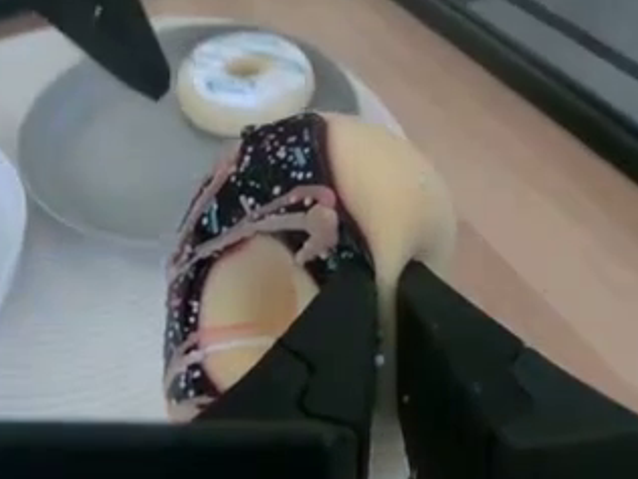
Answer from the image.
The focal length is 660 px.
The estimated depth of the grey dish located at (79, 154) from the camera is 0.376 meters.
Weighing the chocolate donut located at (261, 245) against the surface at (451, 455) for camera distance, the nearer is the surface at (451, 455).
The range from the camera to the surface at (489, 190) is 0.365 meters.
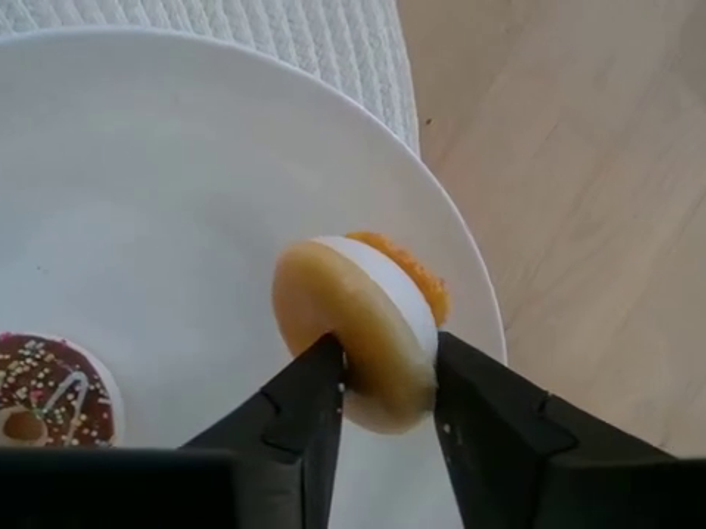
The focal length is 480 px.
The estimated depth of the white plate located at (72, 205) from the camera is 0.114 meters.
Weighing the orange donut located at (369, 330) against the surface at (690, 408) for camera distance, the nearer is the orange donut located at (369, 330).
The range from the camera to the surface at (488, 106) is 0.157 meters.
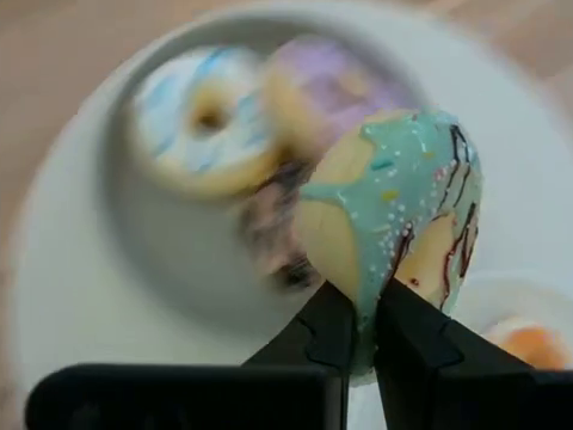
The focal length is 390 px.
The estimated depth of the mint-green iced toy donut located at (404, 196) from the camera is 0.089 meters.
Weighing the surface at (449, 228) against the surface at (122, 173) for camera distance, the nearer is the surface at (449, 228).
The range from the camera to the round white dish located at (67, 239) is 0.211 meters.
